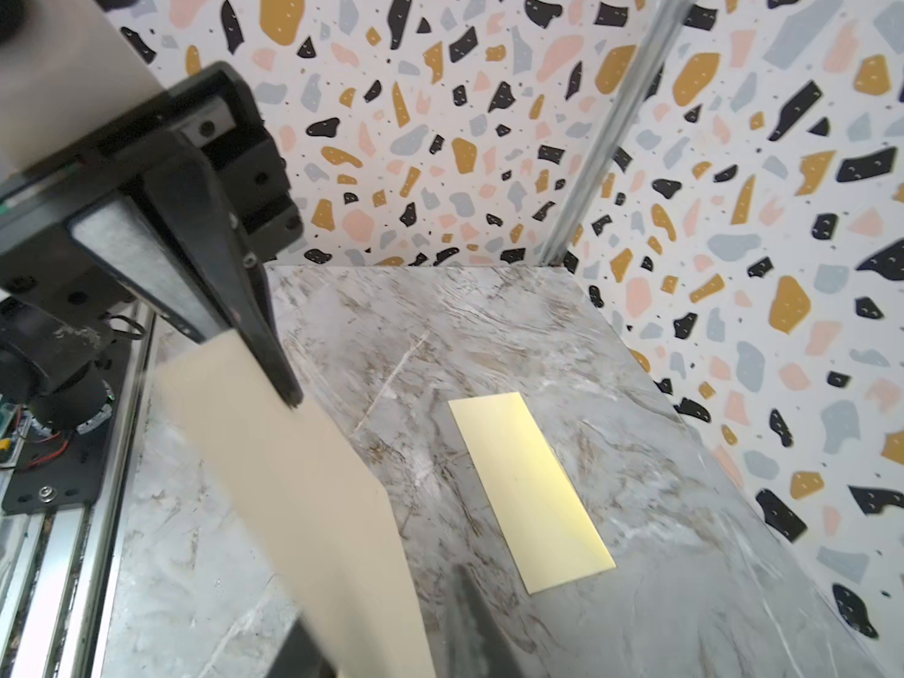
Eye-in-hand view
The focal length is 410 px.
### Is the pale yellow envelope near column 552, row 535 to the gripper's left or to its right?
right

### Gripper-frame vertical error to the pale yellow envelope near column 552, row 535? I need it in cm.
down by 28 cm

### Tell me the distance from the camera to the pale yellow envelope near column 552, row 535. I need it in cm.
44 cm

